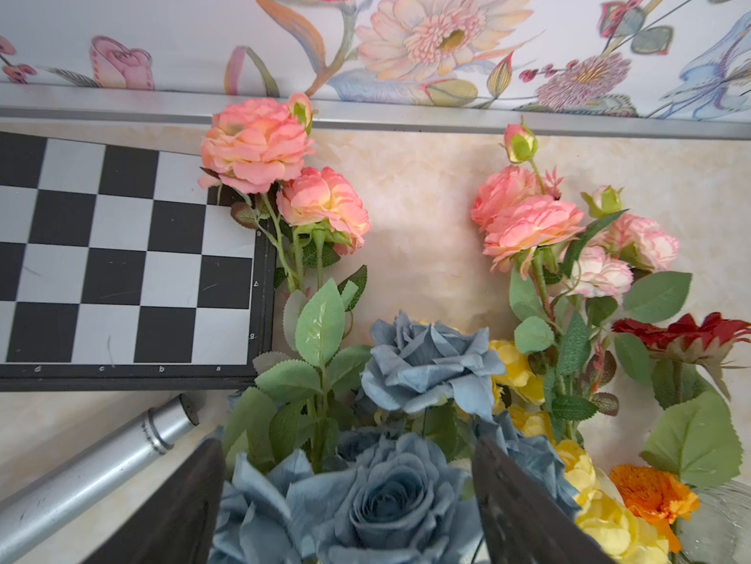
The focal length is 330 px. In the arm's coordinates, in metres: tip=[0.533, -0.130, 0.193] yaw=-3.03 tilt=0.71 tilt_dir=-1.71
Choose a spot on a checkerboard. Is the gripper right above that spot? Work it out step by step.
Checkerboard: pixel (74, 273)
Where the gripper would land: (312, 400)
Error right in the image ≈ -0.156 m
Error up in the image ≈ 0.076 m
Image right, in the arm's axes = (cos(yaw), sin(yaw)) = (cos(-3.03), sin(-3.03)) = (-0.994, -0.111)
Image up, in the arm's axes = (-sin(yaw), cos(yaw)) = (0.111, -0.994)
Move = error right × image right + error up × image up = -0.156 × (-0.994, -0.111) + 0.076 × (0.111, -0.994) = (0.164, -0.058) m
Goal = tip + move = (0.533, -0.130) + (0.164, -0.058) = (0.697, -0.188) m
Distance to move = √(0.164² + (-0.058)²) = 0.174 m
Lined up (within 0.02 m)? 0.174 ≥ 0.02, so no
